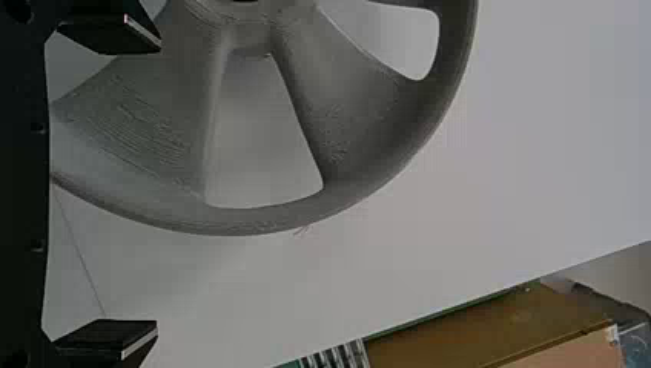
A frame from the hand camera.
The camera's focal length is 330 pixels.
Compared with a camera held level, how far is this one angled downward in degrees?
81
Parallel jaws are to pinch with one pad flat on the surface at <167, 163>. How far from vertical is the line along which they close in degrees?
19
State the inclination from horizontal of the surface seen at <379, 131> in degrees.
20
